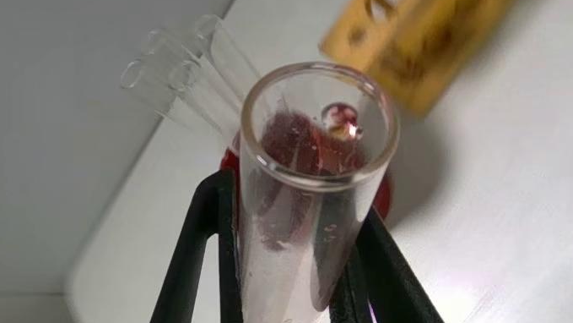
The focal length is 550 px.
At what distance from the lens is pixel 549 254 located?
1.009 feet

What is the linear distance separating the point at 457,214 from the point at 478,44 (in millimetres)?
103

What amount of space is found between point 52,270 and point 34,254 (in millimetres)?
39

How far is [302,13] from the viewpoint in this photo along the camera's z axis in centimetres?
44.3

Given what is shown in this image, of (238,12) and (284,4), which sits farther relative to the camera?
(238,12)

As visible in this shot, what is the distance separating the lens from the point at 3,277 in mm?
546

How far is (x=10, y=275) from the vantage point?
0.549 m

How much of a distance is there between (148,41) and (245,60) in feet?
0.282

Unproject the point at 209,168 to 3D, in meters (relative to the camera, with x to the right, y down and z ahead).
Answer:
(-0.069, 0.007, 0.481)

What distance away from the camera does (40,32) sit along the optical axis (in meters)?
0.409

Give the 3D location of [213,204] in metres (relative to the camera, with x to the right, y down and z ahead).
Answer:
(-0.016, 0.009, 0.117)

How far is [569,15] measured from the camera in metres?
0.326

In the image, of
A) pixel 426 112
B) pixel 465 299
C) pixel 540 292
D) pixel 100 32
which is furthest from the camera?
pixel 100 32

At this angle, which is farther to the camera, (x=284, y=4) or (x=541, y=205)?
(x=284, y=4)

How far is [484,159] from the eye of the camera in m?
0.338

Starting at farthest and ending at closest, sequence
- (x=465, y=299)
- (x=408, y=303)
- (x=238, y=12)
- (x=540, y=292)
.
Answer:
(x=238, y=12) > (x=465, y=299) > (x=540, y=292) > (x=408, y=303)

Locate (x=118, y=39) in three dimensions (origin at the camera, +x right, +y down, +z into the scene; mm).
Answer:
(-141, -102, 453)

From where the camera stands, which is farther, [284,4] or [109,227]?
[109,227]

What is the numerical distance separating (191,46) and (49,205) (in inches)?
8.27

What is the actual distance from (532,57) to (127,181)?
15.05 inches

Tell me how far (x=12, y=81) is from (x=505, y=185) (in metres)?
0.364

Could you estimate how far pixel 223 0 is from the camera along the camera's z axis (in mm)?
492

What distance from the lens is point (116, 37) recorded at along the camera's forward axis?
1.479ft
